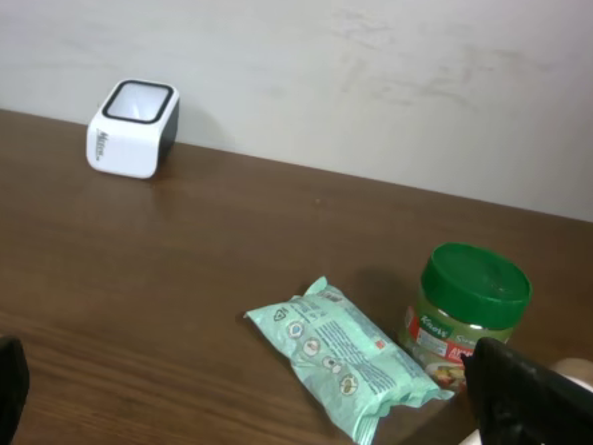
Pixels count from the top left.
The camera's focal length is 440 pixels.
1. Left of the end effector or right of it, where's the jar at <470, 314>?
right
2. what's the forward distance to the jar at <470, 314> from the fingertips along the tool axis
149 millimetres
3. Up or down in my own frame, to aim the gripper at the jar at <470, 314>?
down
